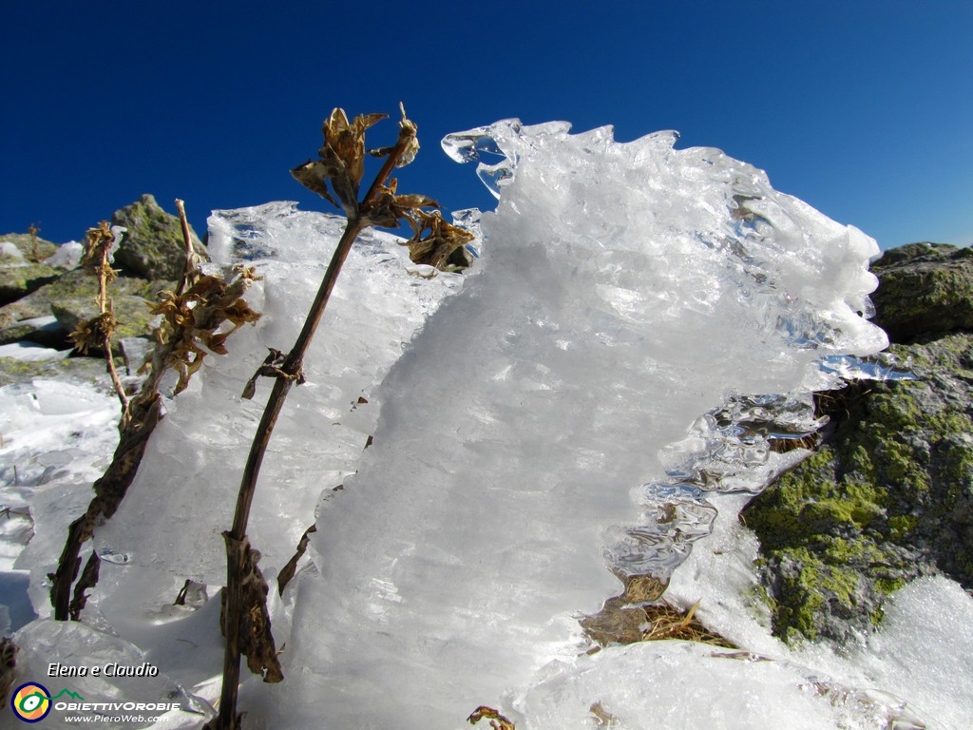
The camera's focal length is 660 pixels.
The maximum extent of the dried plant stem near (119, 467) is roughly 0.36 meters.
